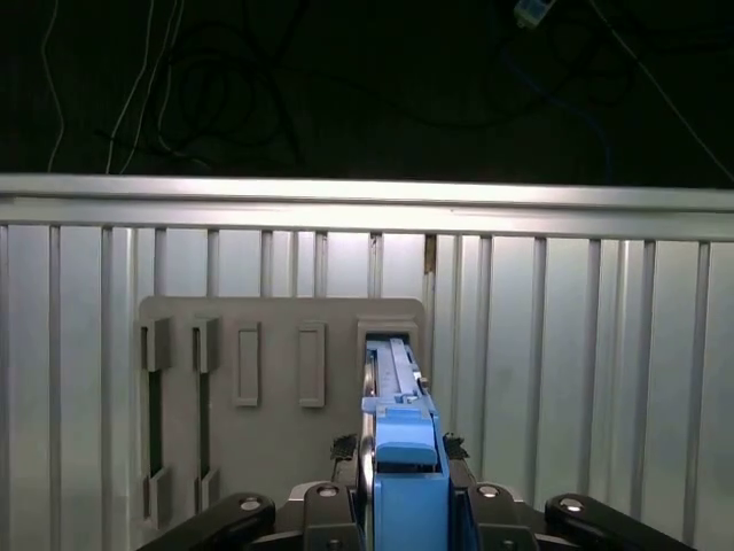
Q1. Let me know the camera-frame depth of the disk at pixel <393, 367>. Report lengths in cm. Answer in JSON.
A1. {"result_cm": 20.7}

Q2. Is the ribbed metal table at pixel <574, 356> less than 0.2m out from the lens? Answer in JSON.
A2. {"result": false}

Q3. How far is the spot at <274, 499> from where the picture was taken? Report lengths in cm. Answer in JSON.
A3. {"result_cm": 33.0}

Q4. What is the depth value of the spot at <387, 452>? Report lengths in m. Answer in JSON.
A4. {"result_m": 0.129}

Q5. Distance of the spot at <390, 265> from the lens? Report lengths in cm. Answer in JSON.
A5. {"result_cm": 33.0}

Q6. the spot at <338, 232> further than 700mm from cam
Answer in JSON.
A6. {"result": false}

